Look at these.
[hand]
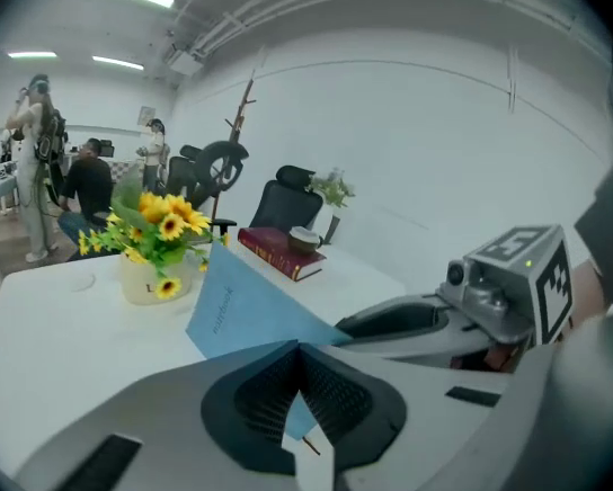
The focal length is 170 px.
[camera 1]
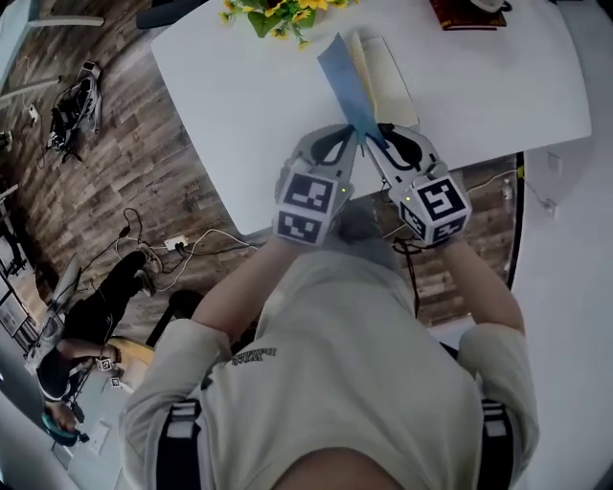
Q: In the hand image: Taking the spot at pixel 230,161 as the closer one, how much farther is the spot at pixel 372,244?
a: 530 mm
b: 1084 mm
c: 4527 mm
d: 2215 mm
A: a
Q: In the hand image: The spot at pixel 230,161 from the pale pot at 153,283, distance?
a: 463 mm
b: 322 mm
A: a
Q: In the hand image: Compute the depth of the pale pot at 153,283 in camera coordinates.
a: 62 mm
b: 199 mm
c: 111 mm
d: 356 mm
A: b
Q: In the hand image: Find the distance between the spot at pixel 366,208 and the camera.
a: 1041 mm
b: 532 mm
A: a
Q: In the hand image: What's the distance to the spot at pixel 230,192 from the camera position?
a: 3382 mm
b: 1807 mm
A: b
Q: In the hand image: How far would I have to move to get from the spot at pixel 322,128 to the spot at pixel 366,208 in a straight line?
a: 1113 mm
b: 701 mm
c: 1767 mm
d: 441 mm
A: b
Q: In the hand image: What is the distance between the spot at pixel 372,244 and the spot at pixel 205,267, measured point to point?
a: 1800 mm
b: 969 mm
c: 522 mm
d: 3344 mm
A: b
